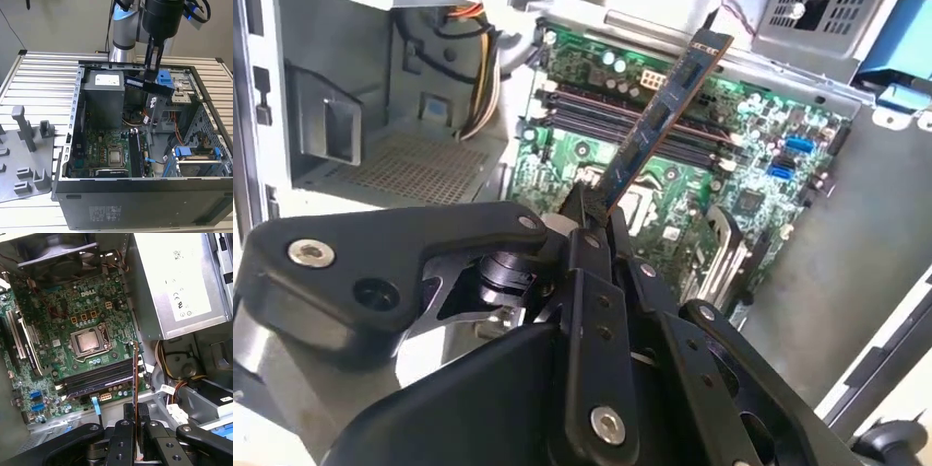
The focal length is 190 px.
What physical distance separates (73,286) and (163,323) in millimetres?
206

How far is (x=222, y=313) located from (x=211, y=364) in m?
0.137

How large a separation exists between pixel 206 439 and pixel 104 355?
0.889ft

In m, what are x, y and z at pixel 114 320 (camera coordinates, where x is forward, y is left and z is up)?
(0.352, 0.004, 0.054)

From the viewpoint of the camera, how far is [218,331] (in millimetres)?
258

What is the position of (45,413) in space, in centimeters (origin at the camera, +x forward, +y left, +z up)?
(35.3, 13.0, -11.9)

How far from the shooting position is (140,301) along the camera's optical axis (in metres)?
0.278

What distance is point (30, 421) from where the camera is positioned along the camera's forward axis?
13.96 inches

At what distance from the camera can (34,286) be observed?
324 mm

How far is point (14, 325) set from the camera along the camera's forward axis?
1.098ft

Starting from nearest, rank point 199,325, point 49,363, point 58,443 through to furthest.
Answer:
point 58,443 < point 199,325 < point 49,363

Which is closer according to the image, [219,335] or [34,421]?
[219,335]

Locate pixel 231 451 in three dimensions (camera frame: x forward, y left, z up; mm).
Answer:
(84, -52, -46)

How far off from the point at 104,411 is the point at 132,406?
0.237 metres

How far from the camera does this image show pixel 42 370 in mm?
292

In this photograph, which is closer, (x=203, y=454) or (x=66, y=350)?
(x=203, y=454)

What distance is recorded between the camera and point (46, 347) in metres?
0.324

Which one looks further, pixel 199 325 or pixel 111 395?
pixel 111 395

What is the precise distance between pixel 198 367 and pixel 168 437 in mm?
303

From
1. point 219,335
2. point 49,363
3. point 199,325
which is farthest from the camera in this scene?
point 49,363

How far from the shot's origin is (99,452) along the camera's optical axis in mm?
104

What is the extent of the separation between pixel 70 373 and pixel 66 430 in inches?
3.91

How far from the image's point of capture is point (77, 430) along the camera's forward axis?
0.346ft
